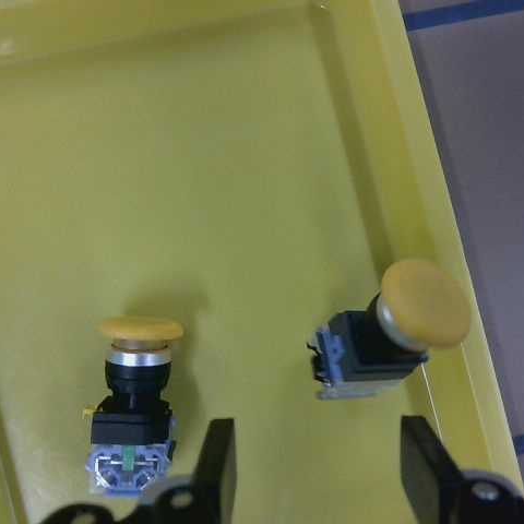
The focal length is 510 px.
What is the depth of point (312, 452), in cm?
26.1
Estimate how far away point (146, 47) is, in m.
0.26
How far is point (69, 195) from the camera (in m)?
0.25
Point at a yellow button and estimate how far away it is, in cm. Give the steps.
Position in the image: (426, 302)
Edges: (403, 260), (450, 346)
Size in the image = √((450 - 403)² + (346 - 260)²) = 98 px
Actual size ≈ 3.9 cm
Distance = focal length × actual size / size in the image = 510 × 3.9 / 98 = 20.3 cm
